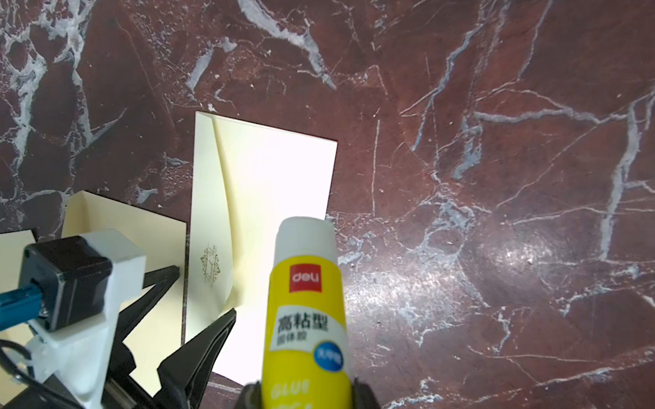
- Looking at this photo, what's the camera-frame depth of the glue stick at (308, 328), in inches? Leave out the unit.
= 3.7
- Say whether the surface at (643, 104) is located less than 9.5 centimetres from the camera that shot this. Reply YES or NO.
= NO
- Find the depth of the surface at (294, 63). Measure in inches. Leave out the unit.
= 9.0
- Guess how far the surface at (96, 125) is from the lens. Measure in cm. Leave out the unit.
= 27.9
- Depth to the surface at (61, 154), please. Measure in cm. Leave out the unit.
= 29.6
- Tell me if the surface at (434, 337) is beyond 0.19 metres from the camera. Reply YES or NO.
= YES
